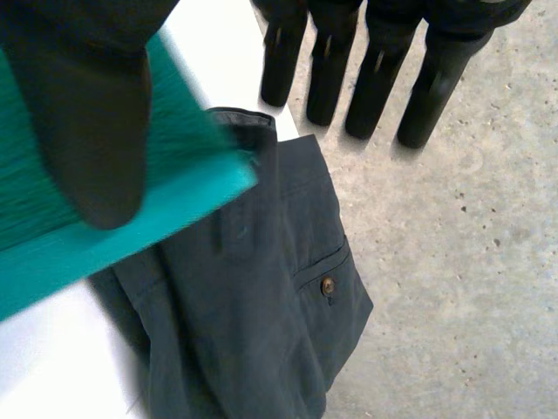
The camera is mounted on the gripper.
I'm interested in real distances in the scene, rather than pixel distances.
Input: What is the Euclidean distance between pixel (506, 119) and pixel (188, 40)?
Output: I get 0.427 meters.
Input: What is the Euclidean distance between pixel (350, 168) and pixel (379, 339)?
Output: I get 0.336 meters.
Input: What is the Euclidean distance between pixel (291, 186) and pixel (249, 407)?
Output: I get 0.138 meters.
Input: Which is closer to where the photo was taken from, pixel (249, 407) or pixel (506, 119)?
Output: Going with pixel (249, 407).
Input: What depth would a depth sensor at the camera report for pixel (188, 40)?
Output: About 0.314 meters from the camera.
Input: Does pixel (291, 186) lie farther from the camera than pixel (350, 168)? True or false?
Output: False.
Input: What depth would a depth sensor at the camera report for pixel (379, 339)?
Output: It's 0.653 meters away.
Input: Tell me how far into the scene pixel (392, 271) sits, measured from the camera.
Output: It's roughly 0.597 meters from the lens.
